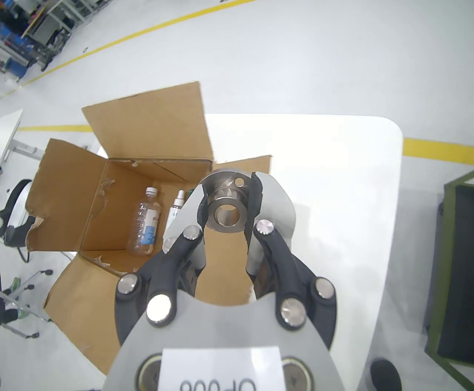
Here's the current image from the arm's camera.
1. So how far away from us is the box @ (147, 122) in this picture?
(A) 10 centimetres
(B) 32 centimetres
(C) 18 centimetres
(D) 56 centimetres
B
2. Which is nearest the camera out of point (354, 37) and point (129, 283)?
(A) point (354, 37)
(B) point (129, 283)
B
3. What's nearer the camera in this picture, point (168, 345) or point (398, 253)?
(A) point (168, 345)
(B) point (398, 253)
A
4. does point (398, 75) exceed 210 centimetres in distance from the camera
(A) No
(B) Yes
A
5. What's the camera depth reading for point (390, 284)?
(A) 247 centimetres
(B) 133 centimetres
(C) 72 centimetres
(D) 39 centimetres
C
